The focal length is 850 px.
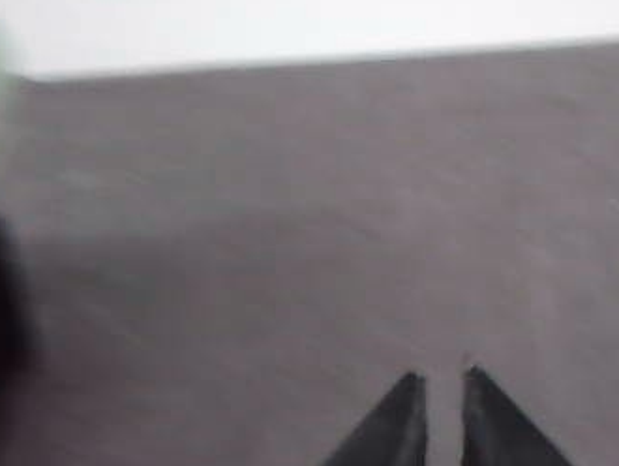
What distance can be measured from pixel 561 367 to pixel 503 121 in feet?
0.872

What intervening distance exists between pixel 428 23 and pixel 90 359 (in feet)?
1.403

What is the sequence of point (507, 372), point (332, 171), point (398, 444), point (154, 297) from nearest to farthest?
point (398, 444), point (507, 372), point (154, 297), point (332, 171)

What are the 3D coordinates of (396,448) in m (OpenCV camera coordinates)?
(0.009, 0.022, 0.088)

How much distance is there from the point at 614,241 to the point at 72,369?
28.0 centimetres

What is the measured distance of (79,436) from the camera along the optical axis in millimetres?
365

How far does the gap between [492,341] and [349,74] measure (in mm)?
354

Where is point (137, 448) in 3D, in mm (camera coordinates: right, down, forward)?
(-66, 85, 355)

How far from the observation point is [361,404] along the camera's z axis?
0.363m

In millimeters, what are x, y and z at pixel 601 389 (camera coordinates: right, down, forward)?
(125, 68, 355)

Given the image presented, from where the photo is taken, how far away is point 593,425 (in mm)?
337

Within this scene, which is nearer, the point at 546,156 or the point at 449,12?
the point at 546,156

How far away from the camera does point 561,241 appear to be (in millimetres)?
455

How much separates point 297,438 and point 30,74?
0.473 metres

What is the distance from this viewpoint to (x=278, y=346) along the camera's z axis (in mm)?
401

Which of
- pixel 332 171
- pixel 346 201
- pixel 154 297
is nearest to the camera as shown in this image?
pixel 154 297

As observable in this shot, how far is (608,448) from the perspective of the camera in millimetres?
327

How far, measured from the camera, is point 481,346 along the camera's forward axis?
0.386 m

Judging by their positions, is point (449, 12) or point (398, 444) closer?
point (398, 444)

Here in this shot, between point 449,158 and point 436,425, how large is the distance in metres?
0.241

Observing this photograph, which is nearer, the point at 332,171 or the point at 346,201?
the point at 346,201

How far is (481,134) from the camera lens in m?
0.577

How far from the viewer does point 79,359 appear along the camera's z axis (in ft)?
1.337
